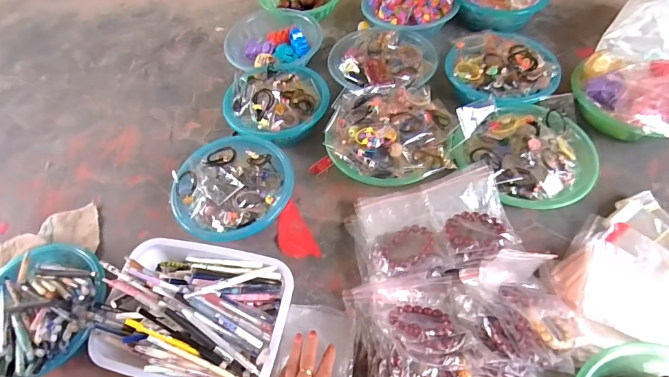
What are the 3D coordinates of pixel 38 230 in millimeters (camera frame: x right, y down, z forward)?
(-612, 88, 772)

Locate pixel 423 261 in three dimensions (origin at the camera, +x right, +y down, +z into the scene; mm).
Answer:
(139, 114, 608)

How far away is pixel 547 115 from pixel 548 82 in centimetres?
8.0

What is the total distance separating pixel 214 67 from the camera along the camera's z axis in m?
1.041

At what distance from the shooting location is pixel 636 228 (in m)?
0.678

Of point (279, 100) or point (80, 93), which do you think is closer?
point (279, 100)

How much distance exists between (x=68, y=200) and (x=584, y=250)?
0.991 metres

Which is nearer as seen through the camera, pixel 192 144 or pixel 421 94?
pixel 421 94

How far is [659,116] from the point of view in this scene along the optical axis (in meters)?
0.751

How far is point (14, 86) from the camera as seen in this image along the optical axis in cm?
101.8

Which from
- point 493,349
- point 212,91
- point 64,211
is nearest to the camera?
point 493,349

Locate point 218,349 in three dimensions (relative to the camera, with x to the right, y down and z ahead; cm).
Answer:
(-16.3, 22.6, 52.9)

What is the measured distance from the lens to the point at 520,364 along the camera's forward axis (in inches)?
20.65

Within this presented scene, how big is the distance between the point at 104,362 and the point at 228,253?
0.804 feet

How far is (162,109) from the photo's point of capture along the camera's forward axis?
0.943 m

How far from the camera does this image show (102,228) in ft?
2.491

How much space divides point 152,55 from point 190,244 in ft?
2.159

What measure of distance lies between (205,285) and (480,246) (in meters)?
0.423

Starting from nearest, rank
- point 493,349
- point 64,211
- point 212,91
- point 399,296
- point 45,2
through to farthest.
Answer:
point 493,349 < point 399,296 < point 64,211 < point 212,91 < point 45,2

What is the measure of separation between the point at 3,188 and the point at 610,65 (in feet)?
4.296

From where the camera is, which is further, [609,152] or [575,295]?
[609,152]

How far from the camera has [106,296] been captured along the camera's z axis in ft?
2.001

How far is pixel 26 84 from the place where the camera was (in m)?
1.022
